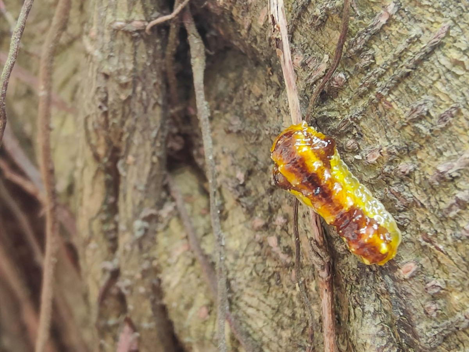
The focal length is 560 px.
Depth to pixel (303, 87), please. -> 10.9 centimetres
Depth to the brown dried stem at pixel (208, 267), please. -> 12.7 centimetres
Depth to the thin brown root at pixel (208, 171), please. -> 11.9 centimetres
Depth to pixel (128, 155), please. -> 13.2 centimetres
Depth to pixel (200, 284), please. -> 12.8 centimetres
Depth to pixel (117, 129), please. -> 13.0 centimetres
